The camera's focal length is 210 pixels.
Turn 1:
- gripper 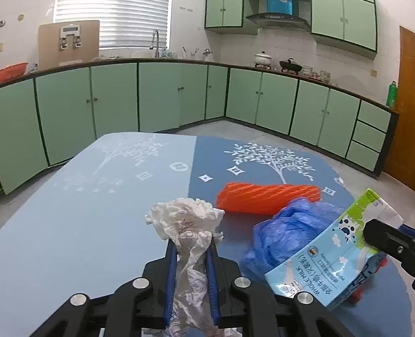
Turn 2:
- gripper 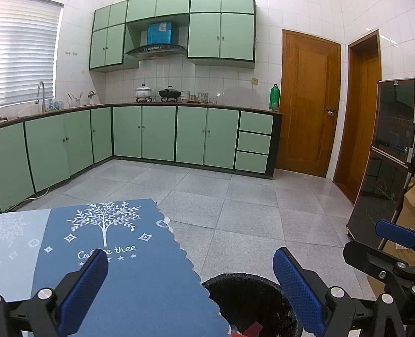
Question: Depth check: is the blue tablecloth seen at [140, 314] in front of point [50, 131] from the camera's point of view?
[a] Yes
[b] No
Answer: a

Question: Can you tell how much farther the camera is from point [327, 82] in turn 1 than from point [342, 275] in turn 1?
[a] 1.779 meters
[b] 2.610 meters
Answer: a

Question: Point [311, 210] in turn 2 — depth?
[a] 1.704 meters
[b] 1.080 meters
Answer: a

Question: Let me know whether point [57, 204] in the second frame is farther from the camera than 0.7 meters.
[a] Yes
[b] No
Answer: a

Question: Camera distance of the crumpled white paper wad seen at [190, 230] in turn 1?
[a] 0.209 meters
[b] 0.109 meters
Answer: b

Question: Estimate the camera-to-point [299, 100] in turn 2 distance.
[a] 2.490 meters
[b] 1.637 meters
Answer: a

